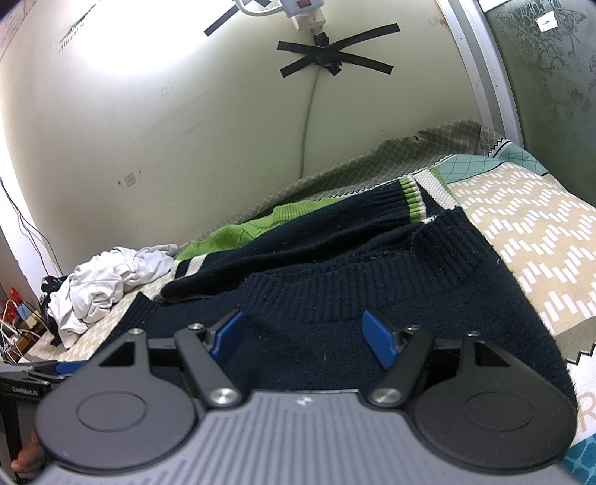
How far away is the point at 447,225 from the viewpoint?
16.8cm

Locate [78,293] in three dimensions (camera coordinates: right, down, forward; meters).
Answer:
(-0.418, 0.078, 0.370)

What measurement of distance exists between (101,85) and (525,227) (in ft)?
2.652

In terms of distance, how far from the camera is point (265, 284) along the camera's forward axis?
0.217 metres

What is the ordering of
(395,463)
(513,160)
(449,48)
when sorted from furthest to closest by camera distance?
(449,48), (513,160), (395,463)

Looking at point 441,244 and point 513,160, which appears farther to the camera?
point 513,160

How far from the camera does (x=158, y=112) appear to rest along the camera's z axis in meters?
0.461

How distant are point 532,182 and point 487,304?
20.4 centimetres

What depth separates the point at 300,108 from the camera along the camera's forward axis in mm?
443

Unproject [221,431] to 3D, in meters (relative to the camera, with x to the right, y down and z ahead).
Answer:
(-0.018, 0.037, 0.045)

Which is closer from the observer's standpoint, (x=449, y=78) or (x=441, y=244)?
(x=441, y=244)

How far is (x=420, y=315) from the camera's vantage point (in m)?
0.140

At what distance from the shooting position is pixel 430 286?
0.524ft

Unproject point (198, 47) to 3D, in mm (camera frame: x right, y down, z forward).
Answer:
(-211, -391, 396)

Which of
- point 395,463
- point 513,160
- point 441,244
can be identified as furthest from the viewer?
point 513,160

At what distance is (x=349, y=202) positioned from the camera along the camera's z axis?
0.843 ft

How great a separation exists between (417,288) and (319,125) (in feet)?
1.255

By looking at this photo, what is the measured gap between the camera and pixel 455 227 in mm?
165

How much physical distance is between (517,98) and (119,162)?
802mm

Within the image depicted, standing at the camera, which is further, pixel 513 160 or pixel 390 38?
pixel 390 38

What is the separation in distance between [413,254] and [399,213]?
5.9 centimetres

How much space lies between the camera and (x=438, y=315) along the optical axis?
135 millimetres

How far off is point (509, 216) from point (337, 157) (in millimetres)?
335
